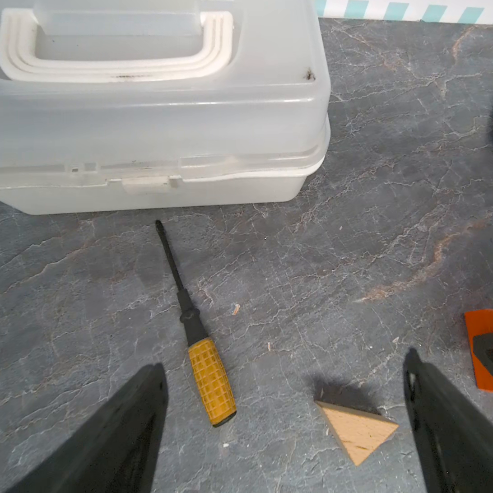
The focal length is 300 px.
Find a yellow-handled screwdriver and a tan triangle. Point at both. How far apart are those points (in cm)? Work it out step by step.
Yellow-handled screwdriver: pixel (210, 375), depth ≈ 22.0 cm
Tan triangle: pixel (360, 430), depth ≈ 21.2 cm
Gap in the image plane ≈ 11.2 cm
Depth gap = 22.0 - 21.2 = 0.8 cm
Distance = √(gap in the image plane² + depth gap²) = √(11.2² + 0.8²) = 11.2 cm
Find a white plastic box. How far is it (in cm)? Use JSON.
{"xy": [141, 91], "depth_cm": 16.7}
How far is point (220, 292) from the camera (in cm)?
26.1
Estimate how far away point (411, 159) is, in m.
0.336
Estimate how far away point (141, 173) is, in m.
0.207
